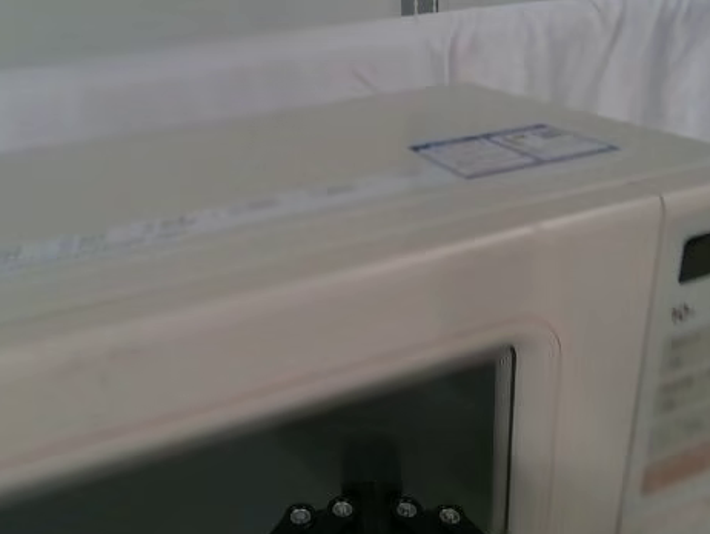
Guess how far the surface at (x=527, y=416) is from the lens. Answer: Approx. 28.3 cm.
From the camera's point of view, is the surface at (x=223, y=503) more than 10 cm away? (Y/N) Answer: Y.
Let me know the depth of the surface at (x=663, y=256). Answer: Approx. 27.0 cm.
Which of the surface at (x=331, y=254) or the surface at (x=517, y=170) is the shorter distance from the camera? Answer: The surface at (x=331, y=254).
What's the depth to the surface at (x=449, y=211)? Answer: Approx. 25.6 cm.
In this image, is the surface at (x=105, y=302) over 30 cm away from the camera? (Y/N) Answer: N.
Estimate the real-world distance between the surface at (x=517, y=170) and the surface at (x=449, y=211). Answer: Approx. 6.3 cm.
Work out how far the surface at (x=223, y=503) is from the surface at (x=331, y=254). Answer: Approx. 10.8 cm.
